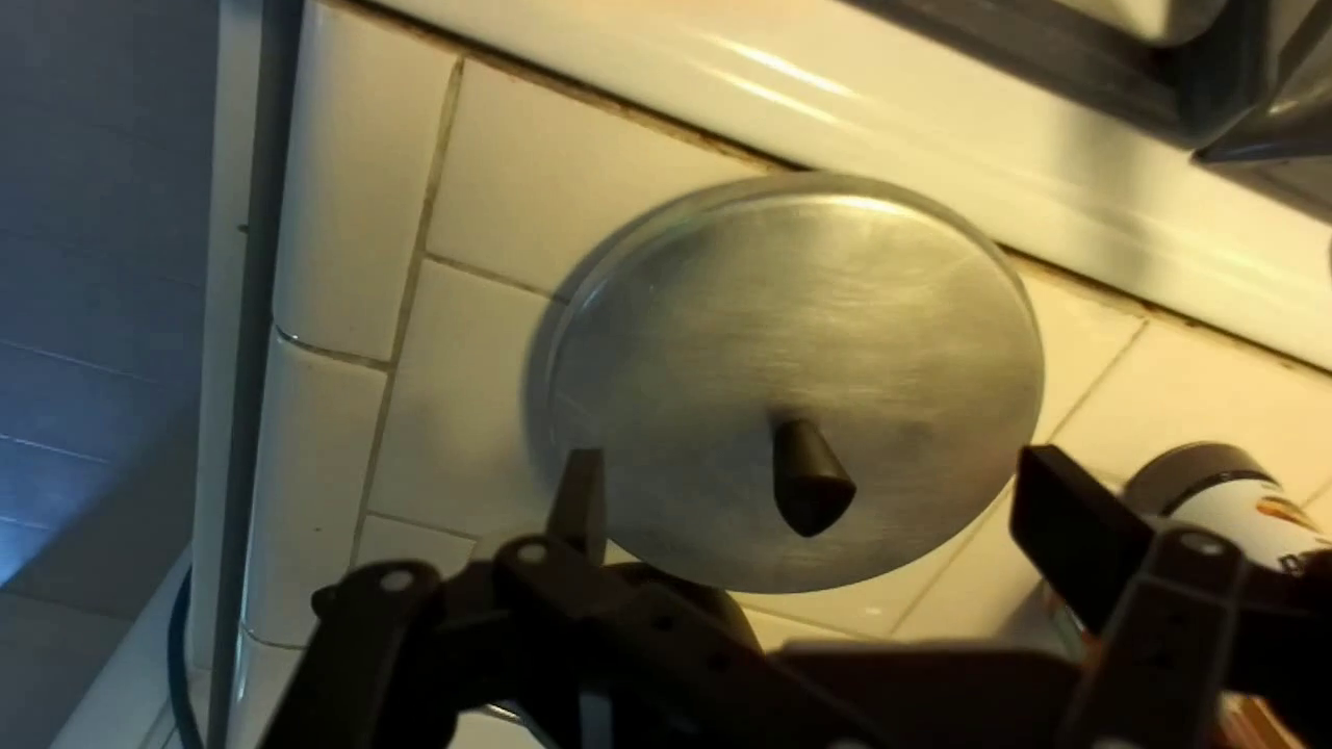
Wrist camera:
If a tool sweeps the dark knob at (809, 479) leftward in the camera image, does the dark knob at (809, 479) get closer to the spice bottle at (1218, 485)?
No
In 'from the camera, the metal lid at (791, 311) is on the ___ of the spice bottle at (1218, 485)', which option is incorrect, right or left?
Right
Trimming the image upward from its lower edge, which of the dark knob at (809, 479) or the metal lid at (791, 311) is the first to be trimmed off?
The dark knob
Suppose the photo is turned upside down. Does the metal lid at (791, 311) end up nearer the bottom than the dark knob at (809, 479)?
Yes
